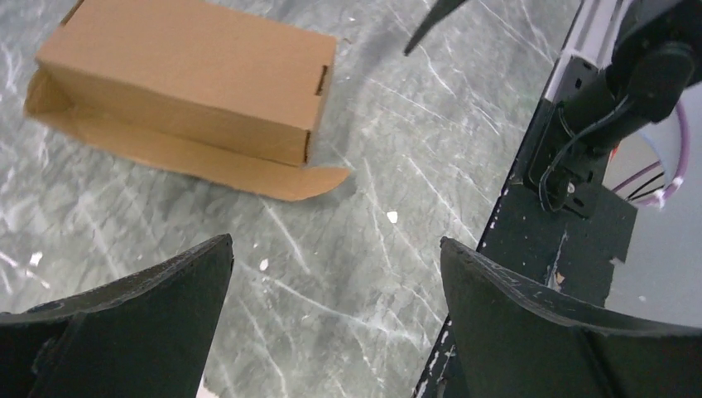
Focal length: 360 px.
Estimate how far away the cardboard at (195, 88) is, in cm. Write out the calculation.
True span ≈ 18.2 cm
Opposite edges: (41, 48), (319, 121)
Span in the image = √((319 - 41)² + (121 - 48)²) = 287 px
Depth = focal length · true span / span in the image = 360 · 18.2 / 287 = 22.8 cm
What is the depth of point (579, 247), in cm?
30.9
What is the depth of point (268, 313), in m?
0.241
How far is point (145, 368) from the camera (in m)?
0.086
